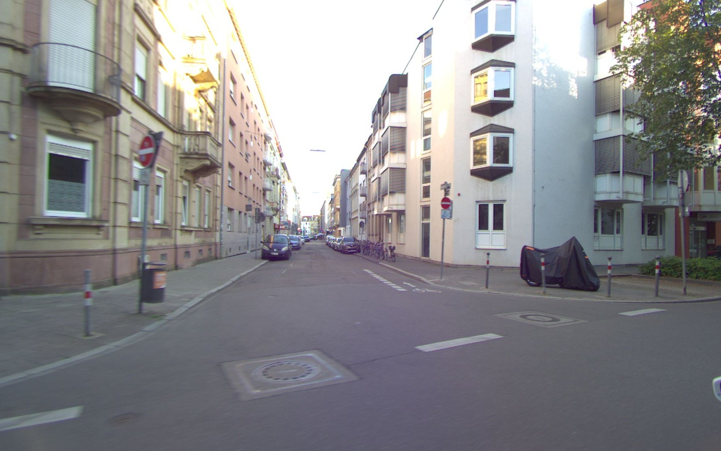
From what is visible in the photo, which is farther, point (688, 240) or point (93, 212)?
point (688, 240)

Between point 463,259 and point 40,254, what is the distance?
1522cm

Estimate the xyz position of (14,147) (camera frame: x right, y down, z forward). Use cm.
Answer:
(-737, -160, 816)

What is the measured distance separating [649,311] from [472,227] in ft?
33.8

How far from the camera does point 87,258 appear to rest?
917 cm

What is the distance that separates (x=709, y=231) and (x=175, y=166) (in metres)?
34.4

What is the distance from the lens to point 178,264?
48.6ft

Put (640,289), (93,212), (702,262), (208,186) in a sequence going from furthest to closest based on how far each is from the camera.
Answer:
(208,186), (702,262), (640,289), (93,212)

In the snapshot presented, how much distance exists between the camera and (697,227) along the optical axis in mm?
27637

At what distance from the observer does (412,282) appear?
12211 mm

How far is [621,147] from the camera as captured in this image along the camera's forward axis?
18.3 m

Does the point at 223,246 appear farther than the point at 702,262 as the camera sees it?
Yes

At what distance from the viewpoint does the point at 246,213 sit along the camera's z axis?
1251 inches

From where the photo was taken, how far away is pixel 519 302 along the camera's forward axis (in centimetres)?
851

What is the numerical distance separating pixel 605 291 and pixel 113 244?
1322 centimetres

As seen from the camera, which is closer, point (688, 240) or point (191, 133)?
point (191, 133)

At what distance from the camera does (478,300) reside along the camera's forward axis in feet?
28.2

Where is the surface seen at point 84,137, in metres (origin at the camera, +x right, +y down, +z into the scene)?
(-6.78, -2.07, 9.40)

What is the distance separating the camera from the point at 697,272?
1450 cm

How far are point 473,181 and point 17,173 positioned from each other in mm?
15831

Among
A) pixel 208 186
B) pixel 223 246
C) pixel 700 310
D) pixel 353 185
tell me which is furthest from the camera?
pixel 353 185

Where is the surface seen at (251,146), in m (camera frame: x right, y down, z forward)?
(-9.50, -6.62, 33.23)

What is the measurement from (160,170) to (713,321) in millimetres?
15746
